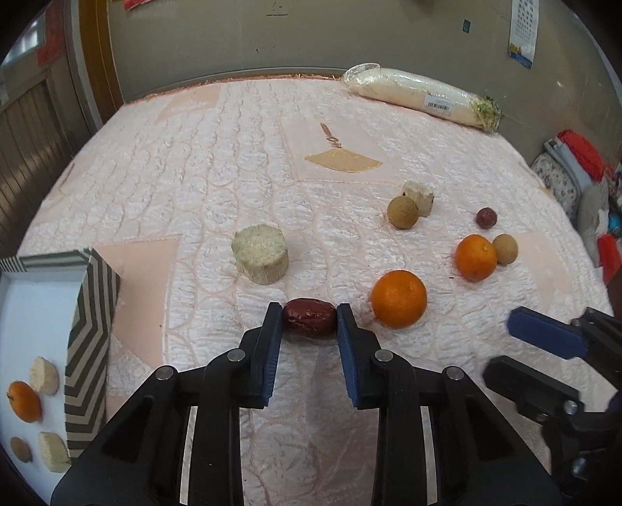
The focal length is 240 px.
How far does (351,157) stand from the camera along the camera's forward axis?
22.4 centimetres

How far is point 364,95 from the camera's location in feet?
1.080

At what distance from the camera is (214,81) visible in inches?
15.05

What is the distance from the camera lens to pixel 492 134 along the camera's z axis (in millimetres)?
341

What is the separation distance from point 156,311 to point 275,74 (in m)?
0.536

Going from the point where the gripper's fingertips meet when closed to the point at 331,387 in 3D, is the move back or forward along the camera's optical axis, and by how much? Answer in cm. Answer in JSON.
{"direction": "back", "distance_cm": 2.2}

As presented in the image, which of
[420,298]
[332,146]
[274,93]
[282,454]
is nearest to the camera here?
[282,454]

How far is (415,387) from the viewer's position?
0.199 ft

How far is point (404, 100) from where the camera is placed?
1.024 ft

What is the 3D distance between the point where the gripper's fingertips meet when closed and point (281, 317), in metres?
0.022

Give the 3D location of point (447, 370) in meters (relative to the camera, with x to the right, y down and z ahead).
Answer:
(0.049, 0.040, 0.066)

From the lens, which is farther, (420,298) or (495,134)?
(495,134)

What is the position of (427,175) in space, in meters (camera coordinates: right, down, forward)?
(0.126, -0.083, 0.220)

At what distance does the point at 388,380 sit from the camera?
6.6 cm

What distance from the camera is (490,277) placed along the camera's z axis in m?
0.152

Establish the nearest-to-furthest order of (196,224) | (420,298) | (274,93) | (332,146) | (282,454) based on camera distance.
(282,454), (420,298), (196,224), (332,146), (274,93)

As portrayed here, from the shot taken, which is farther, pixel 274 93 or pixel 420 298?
pixel 274 93

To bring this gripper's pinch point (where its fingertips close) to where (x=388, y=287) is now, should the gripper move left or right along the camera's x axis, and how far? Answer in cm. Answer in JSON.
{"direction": "right", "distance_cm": 4.2}

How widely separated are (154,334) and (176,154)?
0.629ft

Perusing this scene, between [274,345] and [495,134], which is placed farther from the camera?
[495,134]

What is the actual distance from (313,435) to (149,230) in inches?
6.95

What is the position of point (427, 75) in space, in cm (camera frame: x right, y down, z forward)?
(37.0, -55.1, 51.3)

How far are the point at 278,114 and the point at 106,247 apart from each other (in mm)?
255

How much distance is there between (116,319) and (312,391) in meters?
0.129

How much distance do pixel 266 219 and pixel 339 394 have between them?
0.404ft

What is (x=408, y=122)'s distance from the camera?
11.82 inches

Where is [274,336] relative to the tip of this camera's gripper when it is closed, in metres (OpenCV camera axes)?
(-0.013, -0.002, -0.038)
